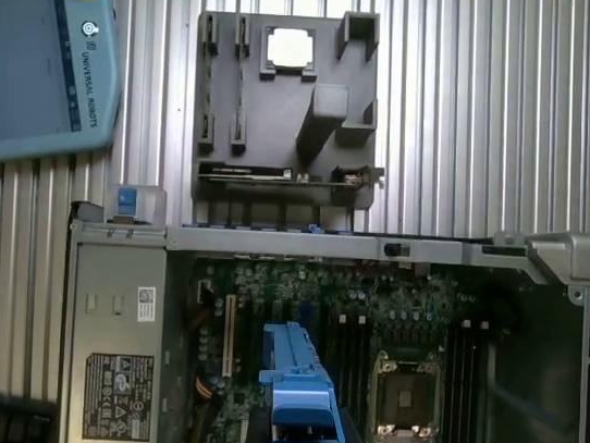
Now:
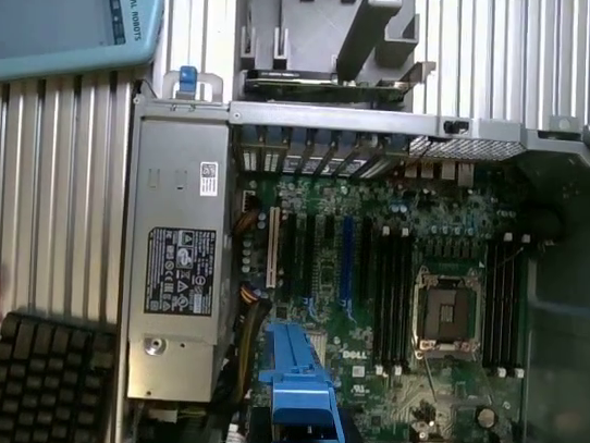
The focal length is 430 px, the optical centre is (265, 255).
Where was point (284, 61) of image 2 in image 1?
[242, 145]
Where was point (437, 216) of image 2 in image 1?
[396, 300]
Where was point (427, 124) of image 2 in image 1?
[368, 247]
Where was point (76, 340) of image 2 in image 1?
[32, 427]
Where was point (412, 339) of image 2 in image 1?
[370, 424]
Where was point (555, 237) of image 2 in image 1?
[512, 328]
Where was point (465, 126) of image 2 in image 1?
[406, 249]
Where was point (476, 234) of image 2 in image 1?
[435, 318]
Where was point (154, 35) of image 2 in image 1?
[110, 121]
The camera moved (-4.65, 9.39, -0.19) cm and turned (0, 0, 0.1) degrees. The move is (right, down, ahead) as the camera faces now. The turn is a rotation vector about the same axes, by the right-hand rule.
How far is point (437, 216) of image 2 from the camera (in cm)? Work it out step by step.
Same point in image 1: (396, 300)
Lens distortion: small
Without the rotation = (396, 300) rotated by (0, 0, -0.1) degrees = (396, 300)
Shift in y = 300 - 216 = 84 px
Pixels from centre = 300 - 255 = 45 px
Depth = (focal length × move down - pixels from centre × move ahead) / shift = (430 × 9.39 - 45 × (-0.19)) / 84 = (4037.7 - (-8.55)) / 84 = 4046.25 / 84 = 48.2 cm
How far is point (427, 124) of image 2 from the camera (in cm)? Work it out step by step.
Same point in image 1: (368, 247)
Lens distortion: small
Without the rotation = (368, 247) rotated by (0, 0, -0.1) degrees = (368, 247)
Shift in y = 247 - 124 = 123 px
Pixels from centre = 247 - 255 = -8 px
Depth = (focal length × move down - pixels from centre × move ahead) / shift = (430 × 9.39 - (-8) × (-0.19)) / 123 = (4037.7 - 1.52) / 123 = 4036.18 / 123 = 32.8 cm
